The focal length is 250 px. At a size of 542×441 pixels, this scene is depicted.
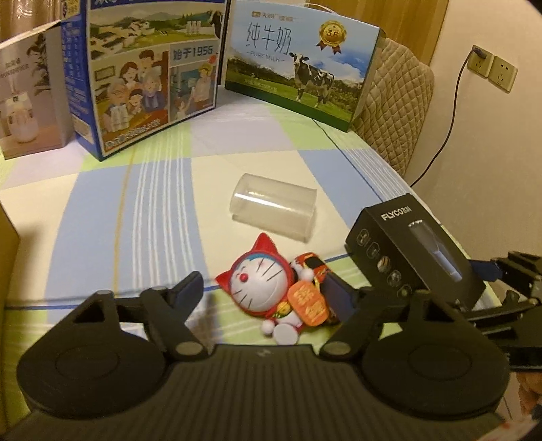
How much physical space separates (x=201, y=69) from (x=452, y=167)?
77.3 centimetres

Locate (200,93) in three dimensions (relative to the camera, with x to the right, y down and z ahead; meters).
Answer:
(-0.099, -0.187, 0.352)

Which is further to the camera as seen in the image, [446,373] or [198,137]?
[198,137]

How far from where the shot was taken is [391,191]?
0.314 meters

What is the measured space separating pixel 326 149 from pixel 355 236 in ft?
0.621

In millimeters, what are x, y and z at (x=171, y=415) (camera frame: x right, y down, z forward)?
(-19, 40, 36)

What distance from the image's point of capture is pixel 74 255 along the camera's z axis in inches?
6.82

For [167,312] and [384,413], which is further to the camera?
[167,312]

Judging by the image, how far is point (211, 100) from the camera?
0.386 meters

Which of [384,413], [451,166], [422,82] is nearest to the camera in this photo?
[384,413]

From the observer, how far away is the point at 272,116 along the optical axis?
1.358ft

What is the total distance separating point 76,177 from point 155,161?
0.340ft

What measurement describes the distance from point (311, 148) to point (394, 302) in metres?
0.301

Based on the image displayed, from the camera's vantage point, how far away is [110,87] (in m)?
0.220

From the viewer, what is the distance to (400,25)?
48.6 cm

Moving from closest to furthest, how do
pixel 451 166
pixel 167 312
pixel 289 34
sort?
1. pixel 167 312
2. pixel 289 34
3. pixel 451 166

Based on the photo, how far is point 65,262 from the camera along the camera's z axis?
166mm

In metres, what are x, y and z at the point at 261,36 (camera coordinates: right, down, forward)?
(-0.004, -0.324, 0.380)

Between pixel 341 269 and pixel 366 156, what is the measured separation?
0.230 m

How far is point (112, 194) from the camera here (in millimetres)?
232

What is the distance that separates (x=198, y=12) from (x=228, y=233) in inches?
11.51

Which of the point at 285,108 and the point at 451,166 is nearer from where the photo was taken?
the point at 285,108

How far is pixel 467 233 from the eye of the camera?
24.14 inches
